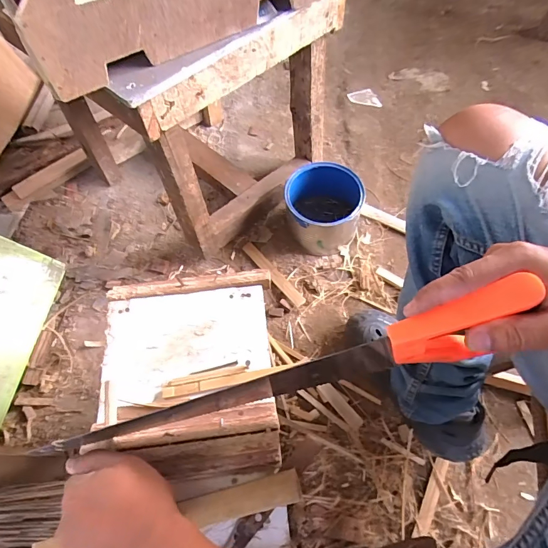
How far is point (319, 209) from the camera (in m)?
0.724
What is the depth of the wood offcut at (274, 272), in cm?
77.7
